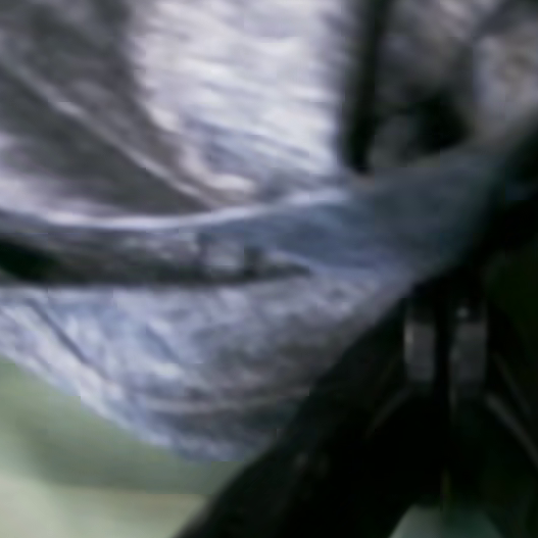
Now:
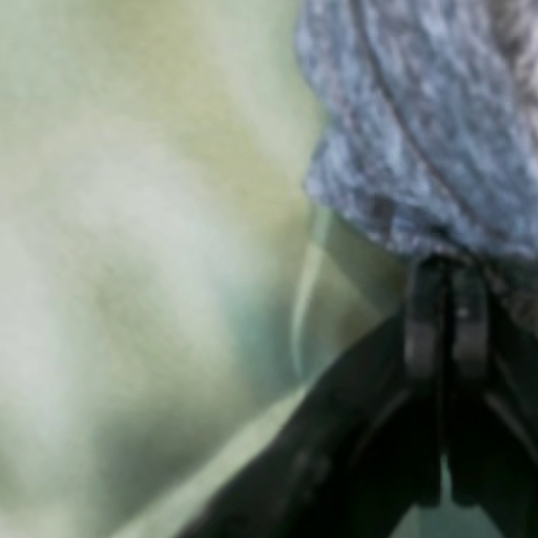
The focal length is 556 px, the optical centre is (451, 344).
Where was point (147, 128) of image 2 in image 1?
out of view
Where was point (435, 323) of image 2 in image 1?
on the gripper
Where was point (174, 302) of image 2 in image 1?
out of view
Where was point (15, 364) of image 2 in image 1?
out of view
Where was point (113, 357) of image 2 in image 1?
out of view
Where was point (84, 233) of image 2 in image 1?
out of view
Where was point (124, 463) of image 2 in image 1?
out of view
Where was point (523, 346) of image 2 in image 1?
on the gripper
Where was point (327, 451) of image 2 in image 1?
on the gripper
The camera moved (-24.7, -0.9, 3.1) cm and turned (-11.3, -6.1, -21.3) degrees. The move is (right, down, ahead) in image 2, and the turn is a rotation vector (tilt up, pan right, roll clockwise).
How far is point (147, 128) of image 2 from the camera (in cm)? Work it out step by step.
Match in image 1: out of view, so can't triangulate
Depth: about 11.3 cm
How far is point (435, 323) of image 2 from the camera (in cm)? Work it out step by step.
Match in image 1: it moves with the camera, so can't triangulate
Depth: about 9.0 cm
